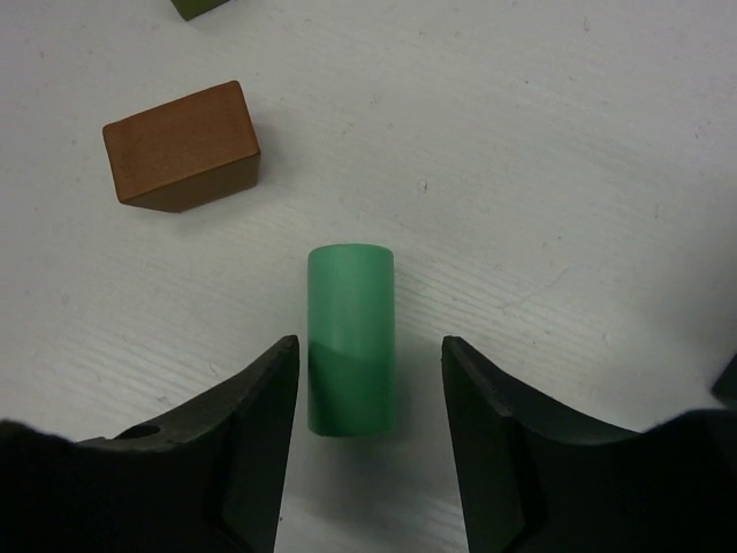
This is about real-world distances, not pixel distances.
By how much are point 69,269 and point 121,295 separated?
0.082 ft

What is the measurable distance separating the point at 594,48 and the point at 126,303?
0.206 meters

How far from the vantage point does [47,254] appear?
0.178 metres

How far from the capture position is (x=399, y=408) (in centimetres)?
15.9

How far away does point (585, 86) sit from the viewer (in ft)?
0.563

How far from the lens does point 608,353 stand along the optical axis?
0.157 meters

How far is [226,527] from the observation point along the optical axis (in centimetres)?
7.5

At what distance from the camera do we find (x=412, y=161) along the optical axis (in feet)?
0.565

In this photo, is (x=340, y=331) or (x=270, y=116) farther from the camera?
(x=270, y=116)

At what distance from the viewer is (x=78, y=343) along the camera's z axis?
17.1 cm

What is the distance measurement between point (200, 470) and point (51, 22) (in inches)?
8.82

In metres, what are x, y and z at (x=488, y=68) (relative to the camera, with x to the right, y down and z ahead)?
(0.043, -0.084, 0.176)

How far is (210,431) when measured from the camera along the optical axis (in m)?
0.074

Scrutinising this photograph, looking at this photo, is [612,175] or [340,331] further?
[612,175]

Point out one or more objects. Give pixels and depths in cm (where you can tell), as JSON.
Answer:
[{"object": "counter", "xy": [553, 173], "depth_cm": 16.8}, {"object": "olive wooden block", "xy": [196, 7]}, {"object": "mint cyl", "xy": [351, 340], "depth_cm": 13.6}]

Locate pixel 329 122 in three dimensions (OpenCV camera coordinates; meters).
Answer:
(-0.019, -0.063, 0.177)

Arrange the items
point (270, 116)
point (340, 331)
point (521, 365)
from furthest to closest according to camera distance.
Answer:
point (270, 116) → point (521, 365) → point (340, 331)

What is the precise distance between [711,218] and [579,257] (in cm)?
4.9
